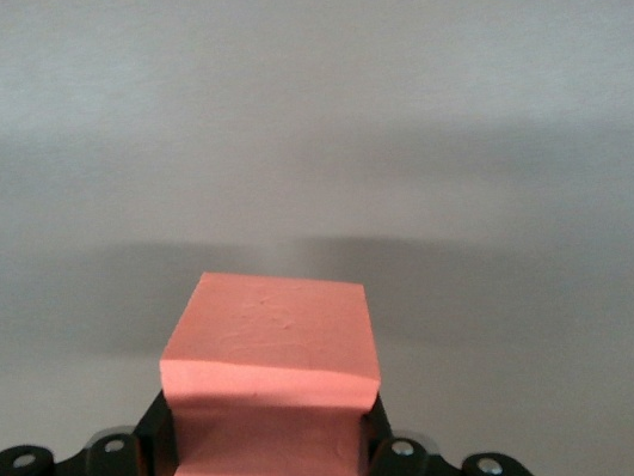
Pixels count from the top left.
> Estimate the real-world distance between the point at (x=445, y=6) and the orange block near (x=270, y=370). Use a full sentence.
A string stretched from the point at (x=445, y=6) to the orange block near (x=270, y=370) would measure 22.2 centimeters.
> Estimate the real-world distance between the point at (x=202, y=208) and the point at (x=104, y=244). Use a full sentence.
A string stretched from the point at (x=202, y=208) to the point at (x=104, y=244) would measure 6.5 centimeters.
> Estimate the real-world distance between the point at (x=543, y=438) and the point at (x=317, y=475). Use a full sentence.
A string stretched from the point at (x=543, y=438) to the point at (x=317, y=475) would measure 25.8 centimeters.
